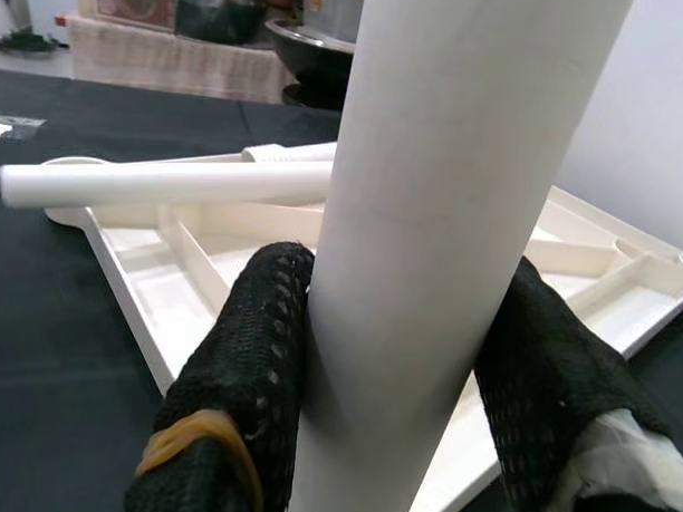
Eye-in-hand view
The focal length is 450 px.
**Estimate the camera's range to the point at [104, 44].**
Close to 95.6 cm.

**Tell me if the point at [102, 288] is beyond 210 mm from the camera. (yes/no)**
Yes

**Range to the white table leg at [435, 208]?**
Its depth is about 6.0 cm.

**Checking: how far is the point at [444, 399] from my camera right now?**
Somewhere near 7.9 cm.

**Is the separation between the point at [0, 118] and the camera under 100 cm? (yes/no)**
Yes

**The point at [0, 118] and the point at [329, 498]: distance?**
I'd say 53.2 cm.

